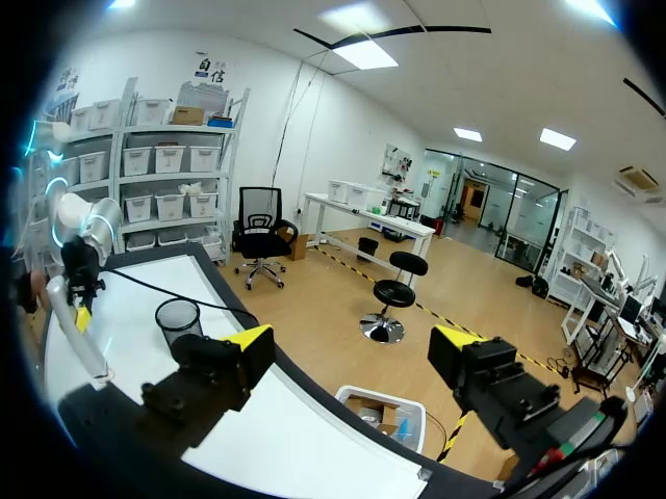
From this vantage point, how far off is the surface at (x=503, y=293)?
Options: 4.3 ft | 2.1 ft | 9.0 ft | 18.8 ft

9.0 ft

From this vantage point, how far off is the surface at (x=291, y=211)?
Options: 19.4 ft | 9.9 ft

9.9 ft

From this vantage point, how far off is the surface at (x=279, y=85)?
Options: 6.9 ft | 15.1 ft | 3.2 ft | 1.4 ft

6.9 ft

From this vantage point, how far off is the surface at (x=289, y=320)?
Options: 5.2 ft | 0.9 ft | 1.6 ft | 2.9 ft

5.2 ft

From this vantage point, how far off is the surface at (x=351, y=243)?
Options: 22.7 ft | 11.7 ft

11.7 ft

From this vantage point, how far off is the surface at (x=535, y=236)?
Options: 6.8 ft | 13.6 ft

13.6 ft

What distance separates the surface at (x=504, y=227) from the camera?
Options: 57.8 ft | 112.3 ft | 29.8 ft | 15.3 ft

15.3 ft

